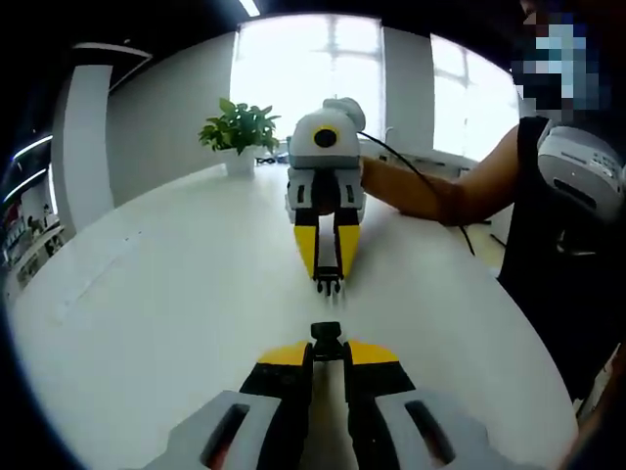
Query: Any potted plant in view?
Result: Yes
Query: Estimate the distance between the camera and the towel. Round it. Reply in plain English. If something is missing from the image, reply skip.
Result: skip
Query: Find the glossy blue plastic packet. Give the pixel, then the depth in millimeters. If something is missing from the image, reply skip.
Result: skip
